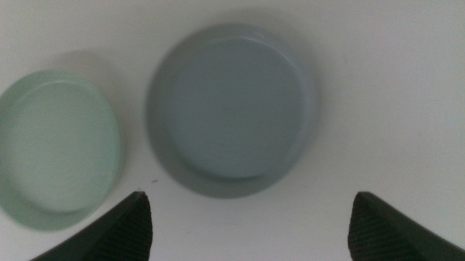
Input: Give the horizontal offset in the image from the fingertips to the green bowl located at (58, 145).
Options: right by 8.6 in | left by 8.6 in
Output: left by 8.6 in
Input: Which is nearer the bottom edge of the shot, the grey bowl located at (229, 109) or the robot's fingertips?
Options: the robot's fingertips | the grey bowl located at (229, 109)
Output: the robot's fingertips
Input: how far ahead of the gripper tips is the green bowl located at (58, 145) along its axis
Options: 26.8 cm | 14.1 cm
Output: 26.8 cm
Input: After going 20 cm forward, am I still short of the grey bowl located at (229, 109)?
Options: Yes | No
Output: Yes
